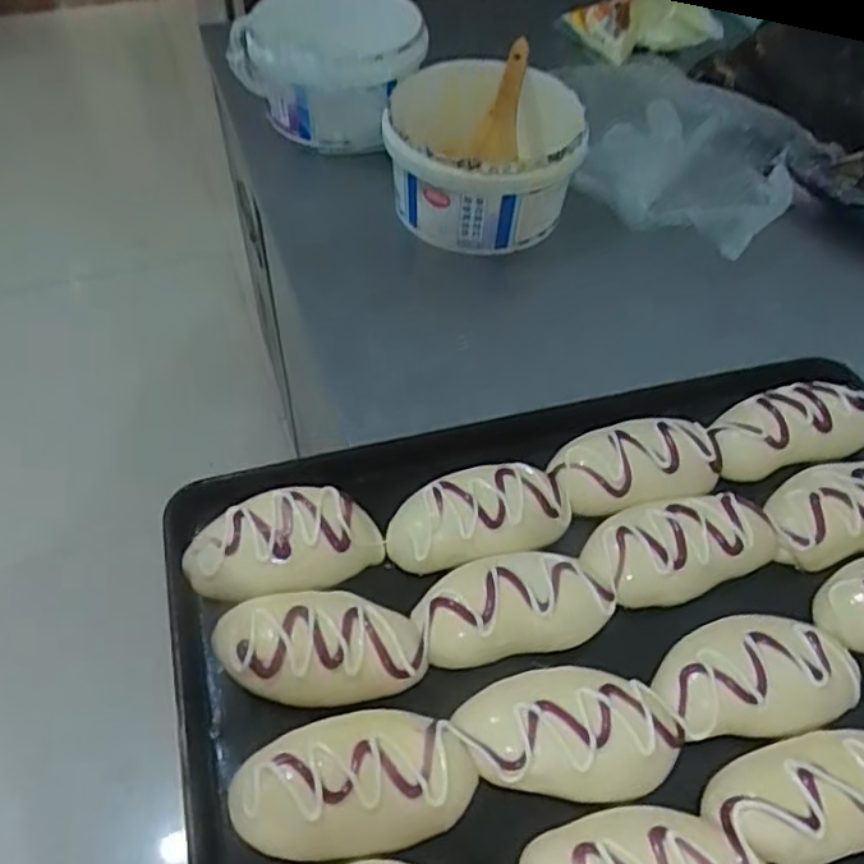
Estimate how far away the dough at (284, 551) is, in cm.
56.6
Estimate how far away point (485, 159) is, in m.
0.788
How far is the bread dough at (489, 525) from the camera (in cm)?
58.9
